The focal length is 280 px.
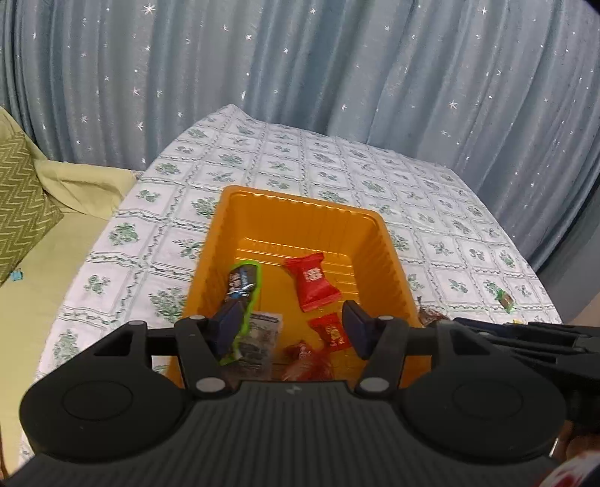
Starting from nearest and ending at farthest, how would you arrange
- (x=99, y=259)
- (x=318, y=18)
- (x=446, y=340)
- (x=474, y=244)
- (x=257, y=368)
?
(x=446, y=340) < (x=257, y=368) < (x=99, y=259) < (x=474, y=244) < (x=318, y=18)

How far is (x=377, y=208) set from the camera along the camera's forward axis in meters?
0.510

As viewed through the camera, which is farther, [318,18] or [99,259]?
[318,18]

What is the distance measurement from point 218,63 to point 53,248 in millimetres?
766

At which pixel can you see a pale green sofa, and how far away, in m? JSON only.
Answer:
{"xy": [56, 262], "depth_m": 0.613}

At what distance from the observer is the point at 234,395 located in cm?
5.6

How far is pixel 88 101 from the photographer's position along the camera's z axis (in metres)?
0.704

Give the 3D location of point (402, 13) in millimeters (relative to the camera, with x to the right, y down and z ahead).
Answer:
(304, -618, 540)

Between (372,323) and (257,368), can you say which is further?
(257,368)

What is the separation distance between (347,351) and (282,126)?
666 mm

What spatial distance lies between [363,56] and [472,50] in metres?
0.384

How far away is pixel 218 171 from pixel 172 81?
47.0 cm

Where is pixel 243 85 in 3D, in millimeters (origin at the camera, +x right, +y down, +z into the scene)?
(-143, -440, 722)

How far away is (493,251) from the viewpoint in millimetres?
495

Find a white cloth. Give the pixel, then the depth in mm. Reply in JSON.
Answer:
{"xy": [263, 157], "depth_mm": 570}

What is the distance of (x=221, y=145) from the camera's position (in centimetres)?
58.1

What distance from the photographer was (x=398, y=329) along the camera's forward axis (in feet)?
0.309

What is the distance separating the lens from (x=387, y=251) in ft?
1.063

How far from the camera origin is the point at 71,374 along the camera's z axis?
0.051 metres
